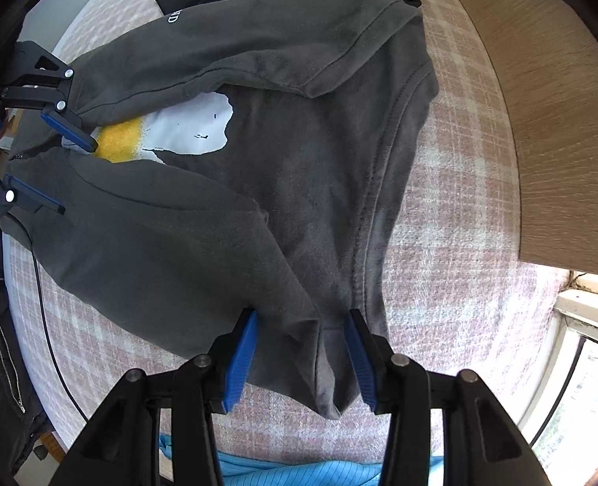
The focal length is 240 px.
- camera proximity the spot at pixel (x=315, y=46) vs the spot at pixel (x=460, y=298): The spot at pixel (x=315, y=46)
- depth to the spot at pixel (x=436, y=142): 14.3 centimetres
- the T-shirt @ (x=299, y=343) depth: 14.0 centimetres
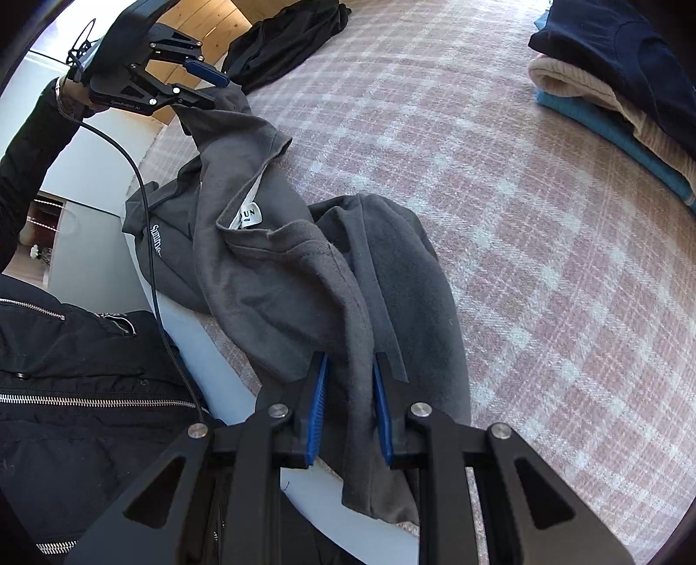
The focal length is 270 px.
- camera proximity the spot at pixel (x=282, y=93) vs the neck label @ (x=250, y=214): The neck label @ (x=250, y=214)
- depth to the spot at pixel (x=532, y=172): 13.6 centimetres
- the spot at pixel (x=429, y=353) depth: 12.6 centimetres
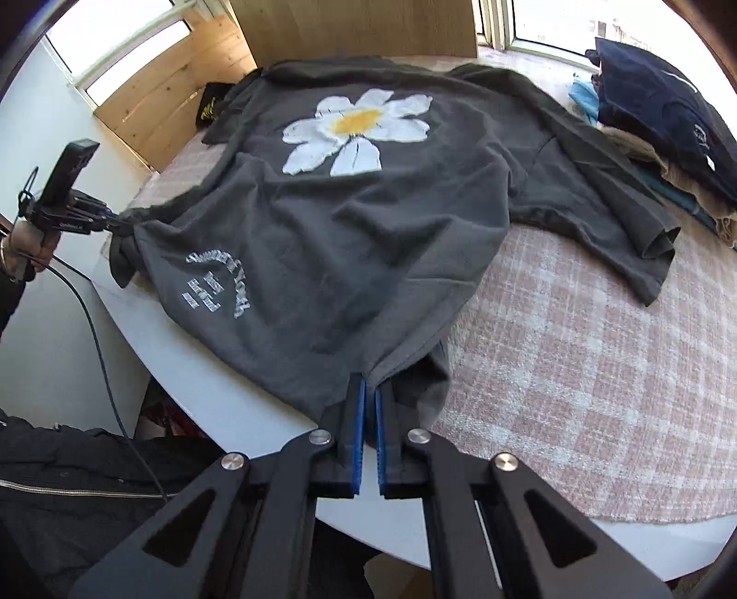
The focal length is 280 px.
- depth to the T-shirt @ (x=369, y=221): 19.4 centimetres
- the spot at pixel (x=483, y=208) depth: 17.4 centimetres
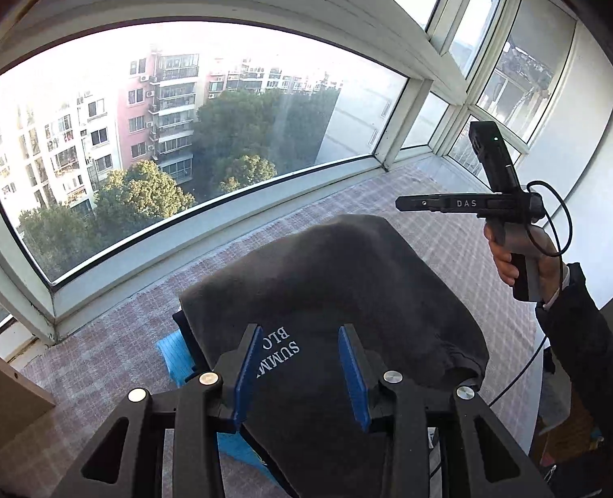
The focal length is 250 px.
- depth to the spot at pixel (x=404, y=191): 72.7 centimetres
- the spot at pixel (x=467, y=143) depth: 109.3 centimetres
